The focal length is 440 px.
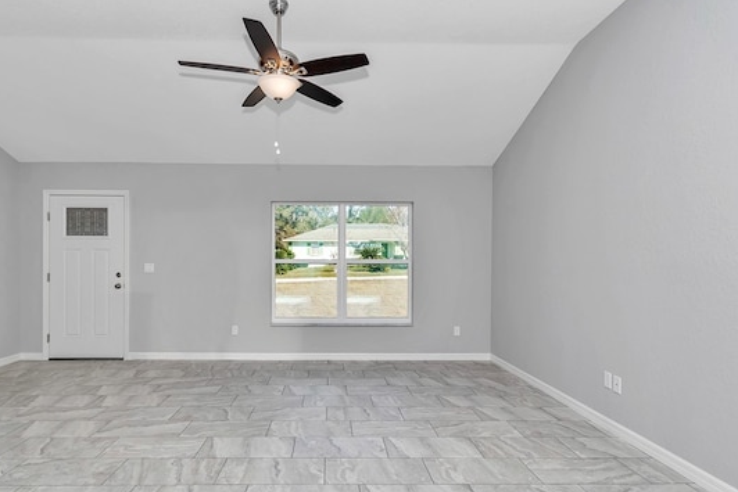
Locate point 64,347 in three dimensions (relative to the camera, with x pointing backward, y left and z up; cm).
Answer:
(-526, 382, -127)

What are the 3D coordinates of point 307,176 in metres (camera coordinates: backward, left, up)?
(-5.64, 0.80, 0.88)

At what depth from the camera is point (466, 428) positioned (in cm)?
326

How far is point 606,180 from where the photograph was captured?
3.44m

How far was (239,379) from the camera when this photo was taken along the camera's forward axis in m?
4.54

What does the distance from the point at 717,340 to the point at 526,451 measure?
4.09 ft

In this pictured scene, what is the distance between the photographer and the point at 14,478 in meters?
2.30

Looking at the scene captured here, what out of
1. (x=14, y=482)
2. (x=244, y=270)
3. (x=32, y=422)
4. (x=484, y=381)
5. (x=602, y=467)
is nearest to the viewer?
(x=14, y=482)

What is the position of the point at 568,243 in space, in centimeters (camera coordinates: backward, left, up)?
(-395, -171, 2)

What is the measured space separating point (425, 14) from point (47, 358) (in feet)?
18.8

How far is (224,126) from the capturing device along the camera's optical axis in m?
4.84

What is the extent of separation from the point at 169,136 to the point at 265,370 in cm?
290

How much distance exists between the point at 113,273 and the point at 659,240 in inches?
221

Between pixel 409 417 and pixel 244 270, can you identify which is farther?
pixel 244 270

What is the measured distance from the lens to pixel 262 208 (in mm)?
5571

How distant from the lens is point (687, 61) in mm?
2708

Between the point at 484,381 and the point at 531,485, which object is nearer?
the point at 531,485

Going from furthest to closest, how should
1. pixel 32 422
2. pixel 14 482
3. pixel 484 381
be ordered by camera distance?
1. pixel 484 381
2. pixel 32 422
3. pixel 14 482

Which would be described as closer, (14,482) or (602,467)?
(14,482)

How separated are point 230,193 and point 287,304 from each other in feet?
5.22

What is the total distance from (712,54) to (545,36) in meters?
1.48

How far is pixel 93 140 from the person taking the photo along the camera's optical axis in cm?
498

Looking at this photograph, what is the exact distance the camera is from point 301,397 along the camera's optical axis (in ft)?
12.9
